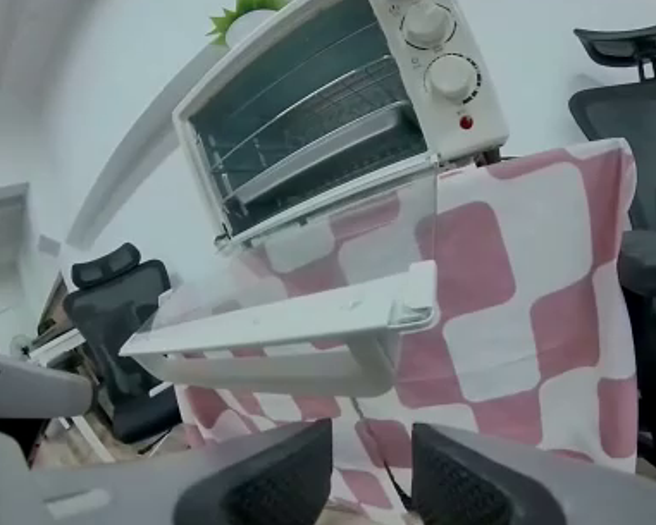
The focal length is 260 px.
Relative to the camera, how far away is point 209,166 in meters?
0.403

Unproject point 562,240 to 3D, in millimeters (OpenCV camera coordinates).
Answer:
(170, -23, 147)

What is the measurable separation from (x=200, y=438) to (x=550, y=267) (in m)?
0.550

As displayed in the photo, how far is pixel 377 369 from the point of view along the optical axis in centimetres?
9.9

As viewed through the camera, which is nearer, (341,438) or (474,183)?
(474,183)

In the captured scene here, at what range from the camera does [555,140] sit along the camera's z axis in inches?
20.97

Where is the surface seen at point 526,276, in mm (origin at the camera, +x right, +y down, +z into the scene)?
(150, 6, 164)

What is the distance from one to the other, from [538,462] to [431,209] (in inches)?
6.83

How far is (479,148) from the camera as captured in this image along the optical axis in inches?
8.46

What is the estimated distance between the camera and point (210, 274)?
1.009 feet

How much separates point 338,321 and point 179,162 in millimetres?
1295

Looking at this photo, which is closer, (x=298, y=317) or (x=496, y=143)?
(x=298, y=317)

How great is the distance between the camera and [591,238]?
0.135 m

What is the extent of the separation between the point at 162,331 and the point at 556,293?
0.320m

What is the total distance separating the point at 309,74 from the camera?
0.359 m

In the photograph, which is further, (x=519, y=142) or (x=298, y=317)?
(x=519, y=142)

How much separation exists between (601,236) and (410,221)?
149mm

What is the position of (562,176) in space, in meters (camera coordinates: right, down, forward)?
(0.163, -0.069, 0.140)

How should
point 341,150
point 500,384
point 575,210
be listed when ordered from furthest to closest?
point 341,150 > point 500,384 > point 575,210

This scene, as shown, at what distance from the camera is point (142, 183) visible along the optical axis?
1.261 meters

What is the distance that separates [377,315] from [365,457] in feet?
0.965

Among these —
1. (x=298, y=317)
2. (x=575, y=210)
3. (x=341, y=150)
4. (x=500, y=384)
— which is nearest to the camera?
(x=298, y=317)

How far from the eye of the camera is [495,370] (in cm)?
18.7
